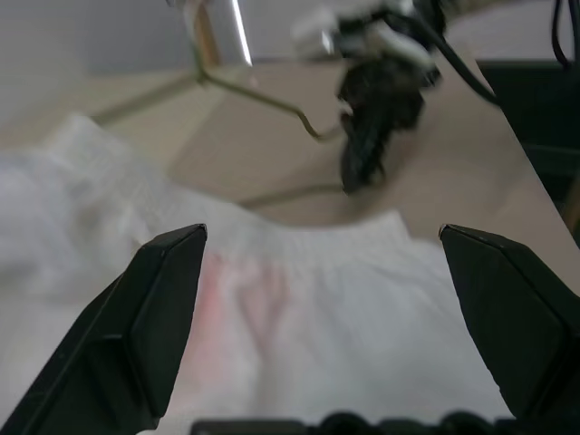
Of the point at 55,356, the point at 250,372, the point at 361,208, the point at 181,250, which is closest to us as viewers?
the point at 55,356

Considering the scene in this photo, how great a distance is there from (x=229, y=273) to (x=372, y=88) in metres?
0.182

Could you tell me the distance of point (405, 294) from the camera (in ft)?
0.802

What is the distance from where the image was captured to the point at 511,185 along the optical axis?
0.326m

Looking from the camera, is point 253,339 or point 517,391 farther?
point 253,339

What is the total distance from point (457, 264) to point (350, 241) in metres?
0.203

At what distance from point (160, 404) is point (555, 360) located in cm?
7.3

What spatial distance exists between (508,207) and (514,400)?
279 millimetres

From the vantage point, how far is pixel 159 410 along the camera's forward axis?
0.069 m

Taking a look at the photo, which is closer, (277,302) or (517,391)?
(517,391)

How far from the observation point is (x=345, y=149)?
0.957 feet

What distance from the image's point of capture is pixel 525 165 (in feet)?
1.134

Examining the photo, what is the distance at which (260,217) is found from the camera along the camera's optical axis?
0.352 m

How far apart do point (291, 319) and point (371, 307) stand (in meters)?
0.055

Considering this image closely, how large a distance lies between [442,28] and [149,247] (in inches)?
11.77

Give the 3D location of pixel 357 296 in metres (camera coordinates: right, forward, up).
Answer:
(0.047, 0.250, -0.054)

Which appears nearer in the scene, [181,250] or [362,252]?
[181,250]

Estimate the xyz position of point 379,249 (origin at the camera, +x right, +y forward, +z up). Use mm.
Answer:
(71, 286, -24)

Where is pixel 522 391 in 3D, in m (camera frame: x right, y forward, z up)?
(0.046, 0.069, -0.034)

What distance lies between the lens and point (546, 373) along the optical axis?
64mm

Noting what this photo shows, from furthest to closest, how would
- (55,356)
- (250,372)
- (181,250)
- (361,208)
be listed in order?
1. (361,208)
2. (250,372)
3. (181,250)
4. (55,356)

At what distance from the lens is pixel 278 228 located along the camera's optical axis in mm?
332

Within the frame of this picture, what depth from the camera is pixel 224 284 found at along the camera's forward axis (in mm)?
282
